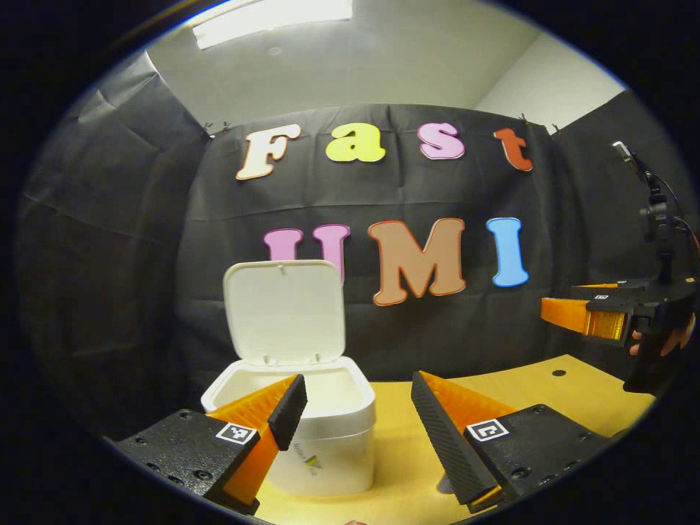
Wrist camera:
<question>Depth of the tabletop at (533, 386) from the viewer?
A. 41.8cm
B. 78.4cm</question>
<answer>A</answer>
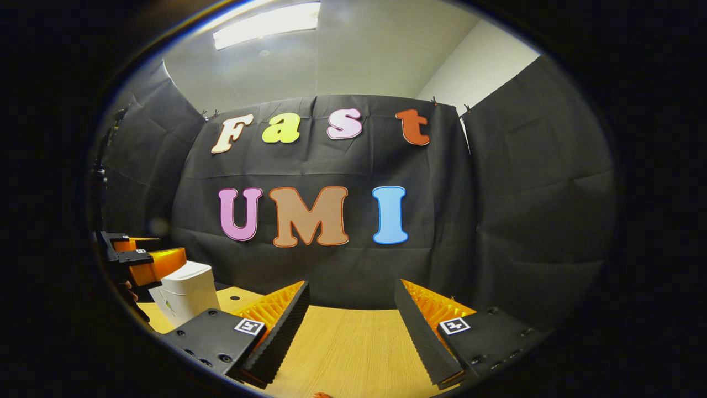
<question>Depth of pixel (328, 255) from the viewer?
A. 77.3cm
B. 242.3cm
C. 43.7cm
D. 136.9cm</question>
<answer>A</answer>
